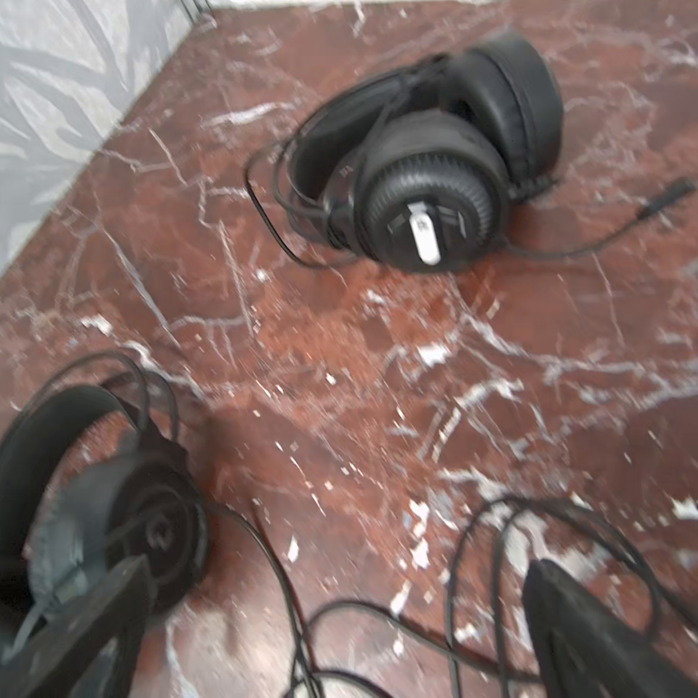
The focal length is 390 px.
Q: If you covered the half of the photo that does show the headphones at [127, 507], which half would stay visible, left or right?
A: Right.
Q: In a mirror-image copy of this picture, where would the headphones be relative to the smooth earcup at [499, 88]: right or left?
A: Right.
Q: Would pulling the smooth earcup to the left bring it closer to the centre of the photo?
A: Yes.
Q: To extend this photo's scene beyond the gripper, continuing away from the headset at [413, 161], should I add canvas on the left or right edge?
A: Left.
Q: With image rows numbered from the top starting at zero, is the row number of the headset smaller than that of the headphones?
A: Yes.
